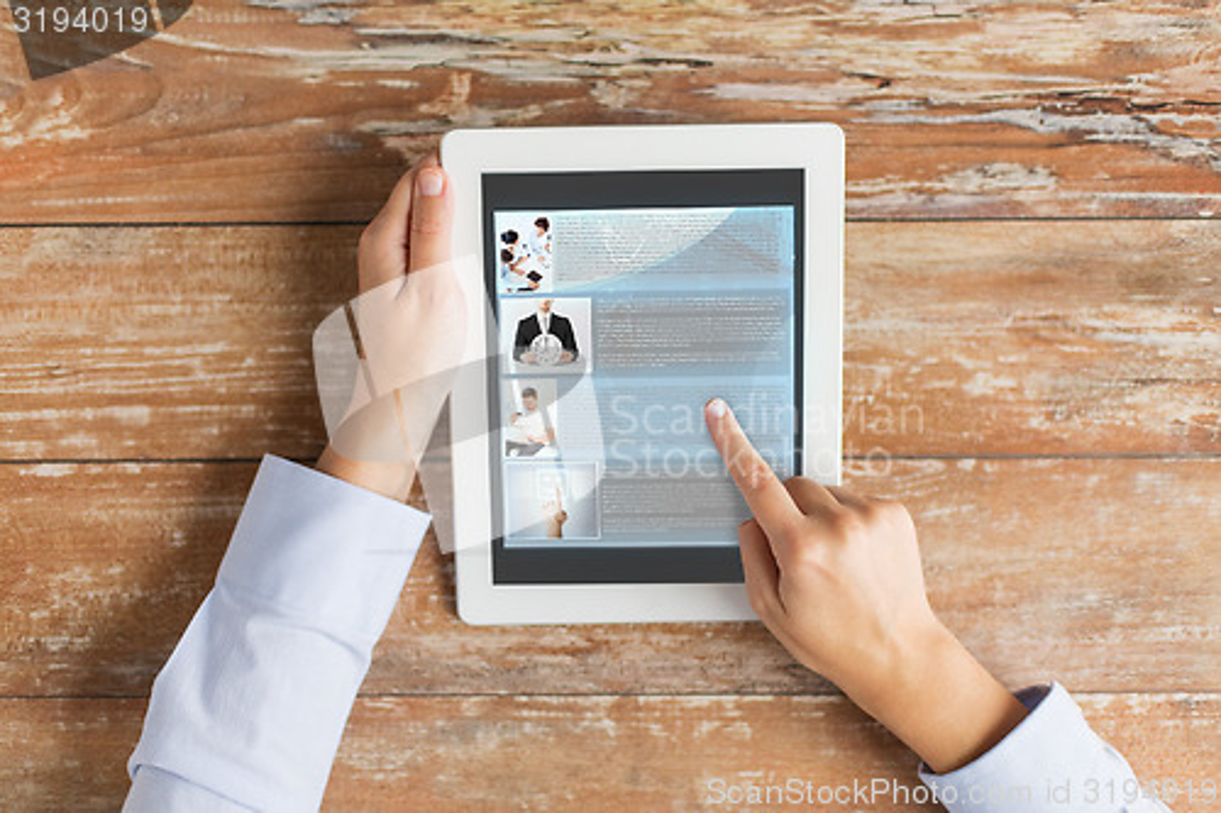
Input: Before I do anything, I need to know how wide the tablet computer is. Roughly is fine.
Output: My estimate is 18 centimetres.
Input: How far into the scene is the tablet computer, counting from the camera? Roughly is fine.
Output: It's roughly 62 centimetres from the lens.
